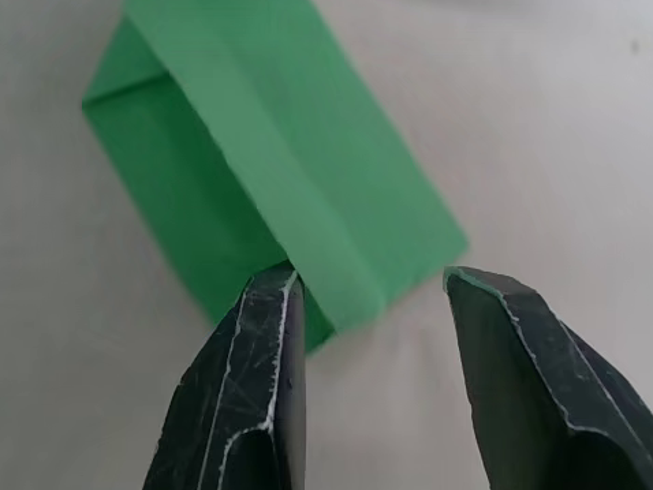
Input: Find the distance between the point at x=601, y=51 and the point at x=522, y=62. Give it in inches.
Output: 1.9 in
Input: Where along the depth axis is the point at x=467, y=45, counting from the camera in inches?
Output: 6.6 in
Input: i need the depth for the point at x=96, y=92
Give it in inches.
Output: 4.6 in
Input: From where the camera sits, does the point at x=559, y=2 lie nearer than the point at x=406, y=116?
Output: No
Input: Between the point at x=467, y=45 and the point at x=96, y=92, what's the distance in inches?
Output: 4.4 in
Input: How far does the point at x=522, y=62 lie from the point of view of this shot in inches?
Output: 6.9 in
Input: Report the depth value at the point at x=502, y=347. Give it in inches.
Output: 2.9 in
